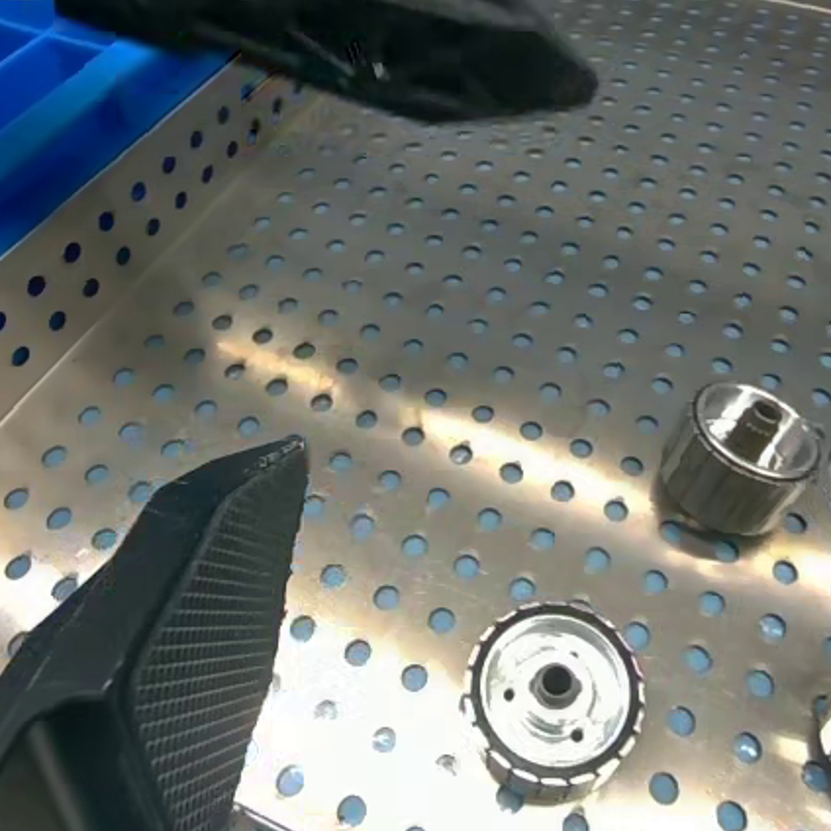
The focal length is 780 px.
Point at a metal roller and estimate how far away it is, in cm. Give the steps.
Pixel: (741, 453)
Edges: (694, 521), (778, 400)
Apparent span = sqrt((778 - 694)^2 + (521 - 400)^2) = 147 px
Real span: about 4.0 cm
Depth = focal length * real span / apparent span = 780 * 4.0 / 147 = 21.2 cm
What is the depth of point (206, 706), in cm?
7.0
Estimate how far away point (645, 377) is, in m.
0.249
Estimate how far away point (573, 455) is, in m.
0.230
